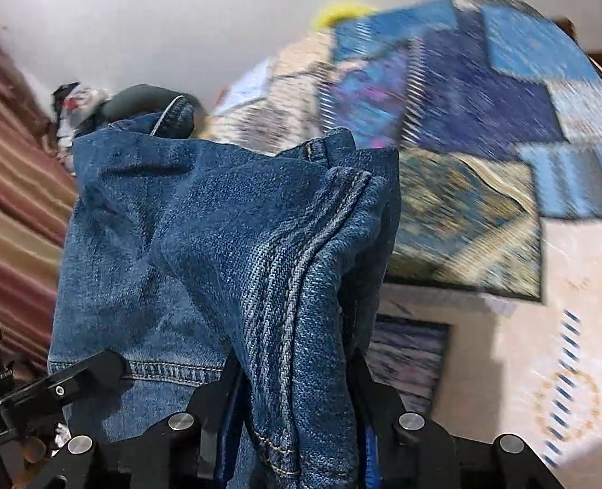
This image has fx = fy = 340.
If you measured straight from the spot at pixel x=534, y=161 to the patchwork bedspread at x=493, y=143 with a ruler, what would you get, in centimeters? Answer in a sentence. From the spot at pixel x=534, y=161 to the patchwork bedspread at x=493, y=143 it is 6.0 centimeters.
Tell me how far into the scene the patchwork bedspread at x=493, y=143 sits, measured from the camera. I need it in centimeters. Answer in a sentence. In this image, the depth of the patchwork bedspread at x=493, y=143 is roughly 34.2 centimeters.
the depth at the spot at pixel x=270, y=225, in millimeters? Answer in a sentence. The depth of the spot at pixel x=270, y=225 is 103 millimeters.
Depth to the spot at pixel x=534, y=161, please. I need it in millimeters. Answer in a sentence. From the lens, the spot at pixel x=534, y=161 is about 297 millimeters away.
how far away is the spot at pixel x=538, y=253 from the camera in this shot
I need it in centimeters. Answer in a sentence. The spot at pixel x=538, y=253 lies at roughly 22.9 centimeters from the camera.
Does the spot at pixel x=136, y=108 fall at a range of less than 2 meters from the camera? yes
